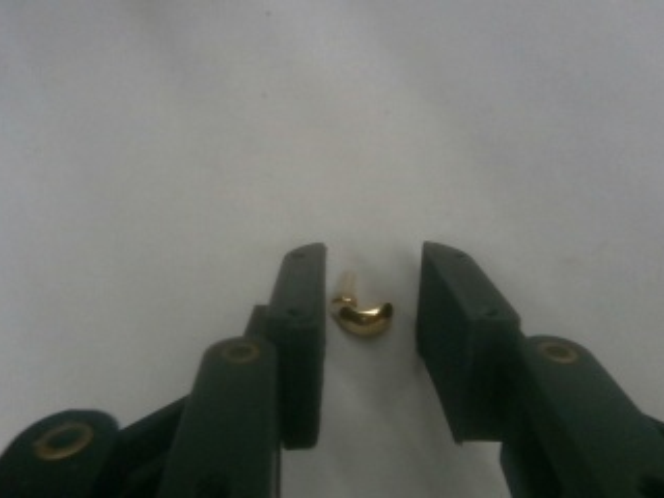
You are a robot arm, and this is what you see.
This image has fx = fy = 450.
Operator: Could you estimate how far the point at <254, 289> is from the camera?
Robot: I'd estimate 0.114 meters.
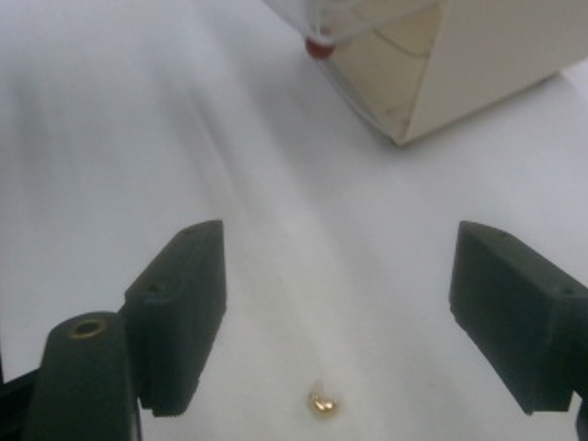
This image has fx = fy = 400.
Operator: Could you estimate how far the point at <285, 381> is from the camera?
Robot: I'd estimate 0.192 meters.
